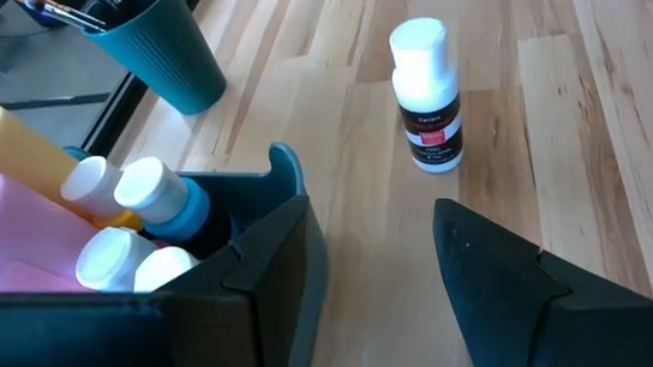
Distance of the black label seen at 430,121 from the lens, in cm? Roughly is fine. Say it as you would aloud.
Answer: Twenty-one centimetres.
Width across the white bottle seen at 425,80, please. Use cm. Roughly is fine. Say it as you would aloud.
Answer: Three centimetres.
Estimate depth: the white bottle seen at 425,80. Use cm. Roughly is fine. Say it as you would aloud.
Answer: Nineteen centimetres.
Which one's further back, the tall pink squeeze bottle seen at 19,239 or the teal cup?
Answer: The teal cup.
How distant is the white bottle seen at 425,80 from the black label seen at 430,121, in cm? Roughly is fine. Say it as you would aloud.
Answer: Three centimetres.
